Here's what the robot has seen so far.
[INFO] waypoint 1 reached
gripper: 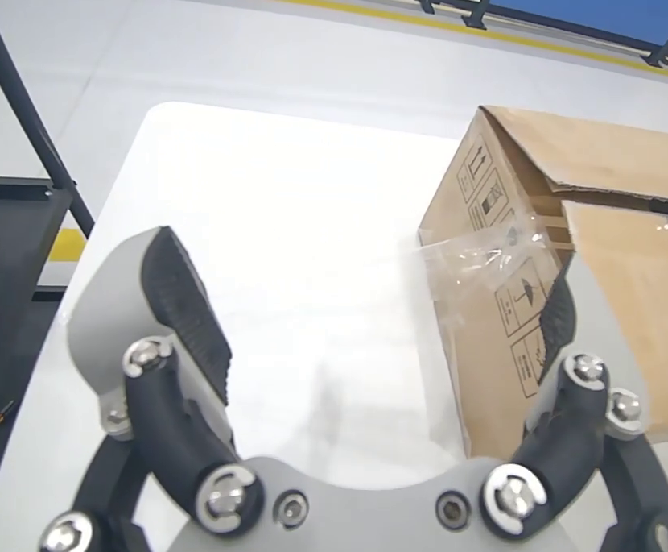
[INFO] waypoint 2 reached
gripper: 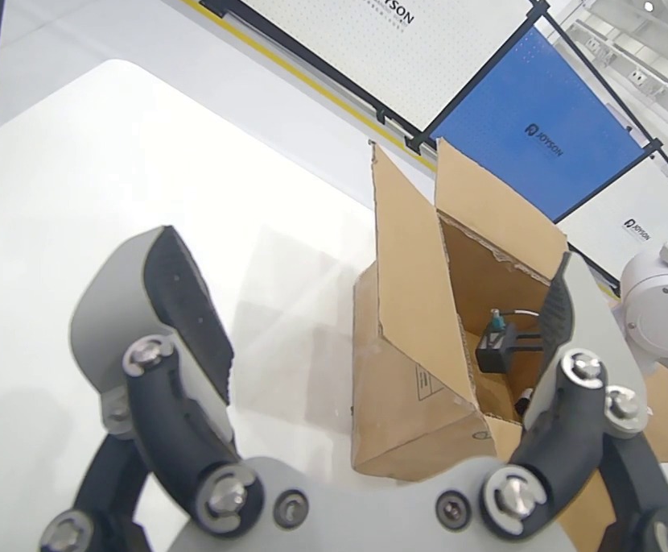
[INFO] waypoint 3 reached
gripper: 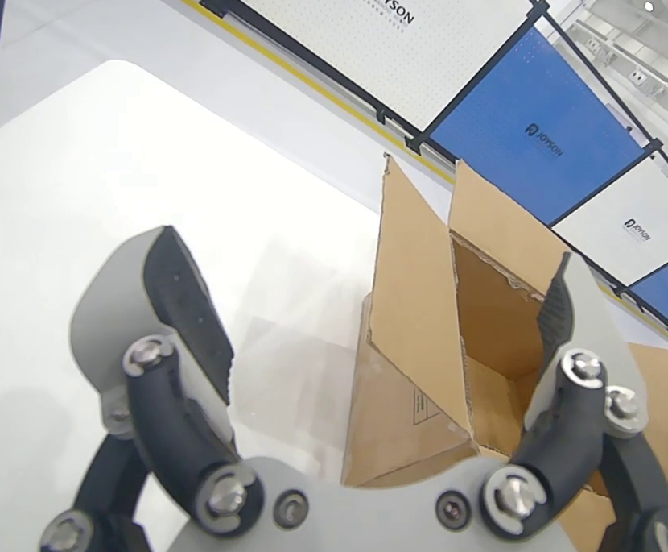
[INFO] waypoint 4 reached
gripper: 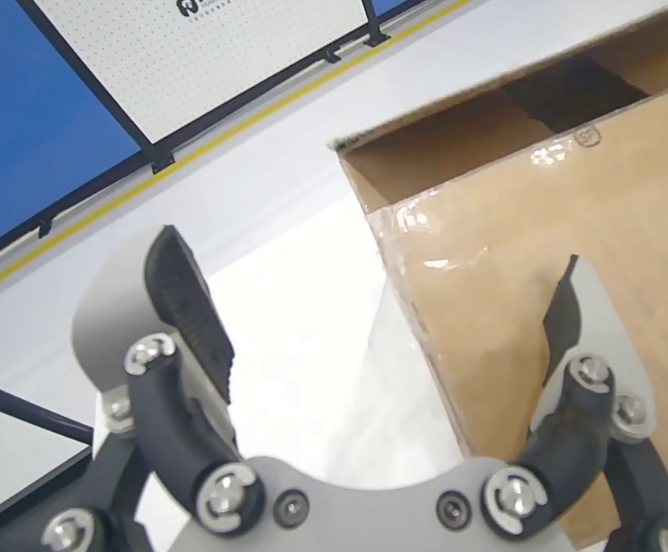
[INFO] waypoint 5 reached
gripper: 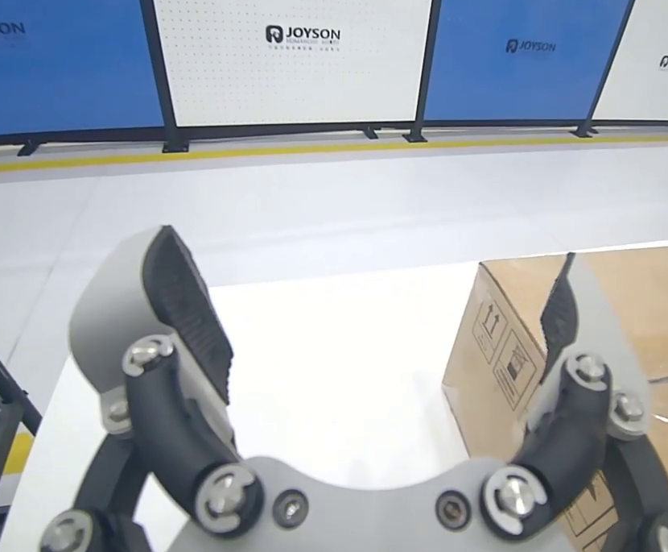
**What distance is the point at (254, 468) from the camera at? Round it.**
7 centimeters

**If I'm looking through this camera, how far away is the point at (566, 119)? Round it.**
265 centimeters

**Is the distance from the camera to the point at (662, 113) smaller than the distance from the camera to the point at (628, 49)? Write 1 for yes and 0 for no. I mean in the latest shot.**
0

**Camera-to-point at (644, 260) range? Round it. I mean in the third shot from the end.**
326 centimeters

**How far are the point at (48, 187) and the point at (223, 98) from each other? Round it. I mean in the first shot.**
94 centimeters

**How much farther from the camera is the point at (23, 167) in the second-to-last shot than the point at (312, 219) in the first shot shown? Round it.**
155 centimeters

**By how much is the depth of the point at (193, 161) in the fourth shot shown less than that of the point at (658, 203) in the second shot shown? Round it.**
68 centimeters

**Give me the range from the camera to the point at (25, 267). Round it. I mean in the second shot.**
32 centimeters

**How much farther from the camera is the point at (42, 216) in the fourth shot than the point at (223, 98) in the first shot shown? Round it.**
75 centimeters

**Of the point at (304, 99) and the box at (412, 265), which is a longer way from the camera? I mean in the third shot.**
The point at (304, 99)

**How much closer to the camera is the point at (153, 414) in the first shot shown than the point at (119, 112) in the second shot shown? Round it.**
38 centimeters

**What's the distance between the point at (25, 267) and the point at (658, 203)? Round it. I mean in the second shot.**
382 centimeters

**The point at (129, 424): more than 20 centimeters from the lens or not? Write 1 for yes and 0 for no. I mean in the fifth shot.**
0

